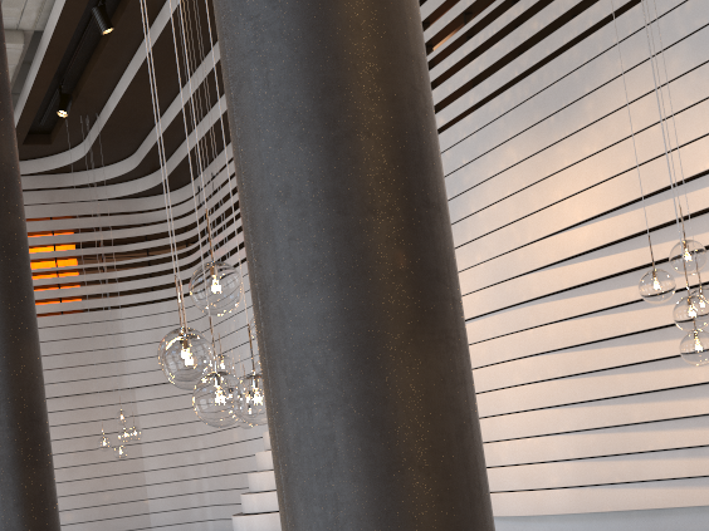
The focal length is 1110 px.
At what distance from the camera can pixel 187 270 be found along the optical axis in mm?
13998

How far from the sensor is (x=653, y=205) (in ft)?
20.8

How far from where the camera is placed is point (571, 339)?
7140mm

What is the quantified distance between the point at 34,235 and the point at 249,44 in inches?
517

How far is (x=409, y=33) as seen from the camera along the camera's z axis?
199 centimetres

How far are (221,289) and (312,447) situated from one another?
1.58 metres

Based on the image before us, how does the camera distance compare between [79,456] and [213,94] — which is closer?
[213,94]

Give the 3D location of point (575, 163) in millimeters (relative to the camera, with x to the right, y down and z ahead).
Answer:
(1352, -616, 6964)

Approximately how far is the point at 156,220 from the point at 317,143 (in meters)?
13.0

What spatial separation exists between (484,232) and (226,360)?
2053mm

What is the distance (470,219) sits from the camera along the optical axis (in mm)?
8006

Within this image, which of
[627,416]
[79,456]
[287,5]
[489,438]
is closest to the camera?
[287,5]

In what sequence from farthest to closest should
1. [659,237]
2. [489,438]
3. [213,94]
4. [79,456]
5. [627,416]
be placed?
[79,456] > [213,94] > [489,438] > [627,416] > [659,237]

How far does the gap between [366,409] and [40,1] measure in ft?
30.8

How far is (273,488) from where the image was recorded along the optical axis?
956 cm

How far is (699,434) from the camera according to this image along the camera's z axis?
21.4 ft

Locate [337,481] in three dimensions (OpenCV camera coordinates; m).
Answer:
(-0.03, 0.35, 1.80)

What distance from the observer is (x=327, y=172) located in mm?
1868

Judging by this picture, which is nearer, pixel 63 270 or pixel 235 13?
pixel 235 13

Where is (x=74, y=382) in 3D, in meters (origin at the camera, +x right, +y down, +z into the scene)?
(-3.56, 1.48, 13.91)

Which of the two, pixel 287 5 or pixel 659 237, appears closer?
pixel 287 5

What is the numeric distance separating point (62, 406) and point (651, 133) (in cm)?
960

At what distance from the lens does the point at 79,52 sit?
1144 centimetres
